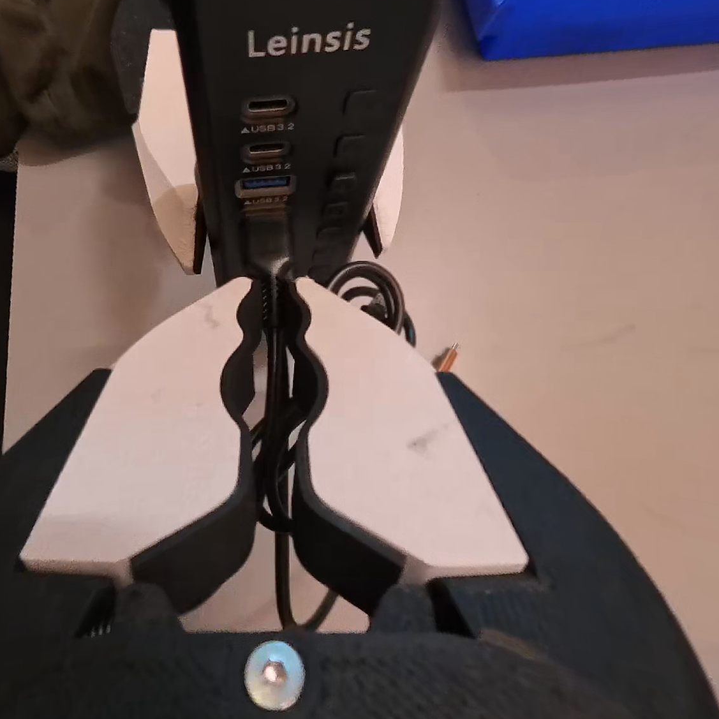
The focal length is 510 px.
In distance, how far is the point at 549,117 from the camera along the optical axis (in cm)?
35.1

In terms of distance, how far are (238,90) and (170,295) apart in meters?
0.195

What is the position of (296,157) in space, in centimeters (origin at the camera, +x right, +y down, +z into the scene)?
(-1.6, -5.0, 11.9)

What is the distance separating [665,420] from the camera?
327 mm

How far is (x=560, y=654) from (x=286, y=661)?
30 mm

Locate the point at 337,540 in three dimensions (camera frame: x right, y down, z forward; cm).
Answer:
(-0.4, 2.4, 7.3)

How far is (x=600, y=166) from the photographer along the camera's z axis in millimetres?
352

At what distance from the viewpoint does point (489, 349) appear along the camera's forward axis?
31.1 cm

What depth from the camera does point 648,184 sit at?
0.357 meters

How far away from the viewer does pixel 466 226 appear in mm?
323

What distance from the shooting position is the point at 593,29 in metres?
0.337

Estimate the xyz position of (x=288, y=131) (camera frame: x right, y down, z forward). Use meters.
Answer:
(-0.017, -0.052, 0.111)

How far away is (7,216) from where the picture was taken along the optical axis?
30.6cm

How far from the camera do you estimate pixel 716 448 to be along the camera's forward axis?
331 mm
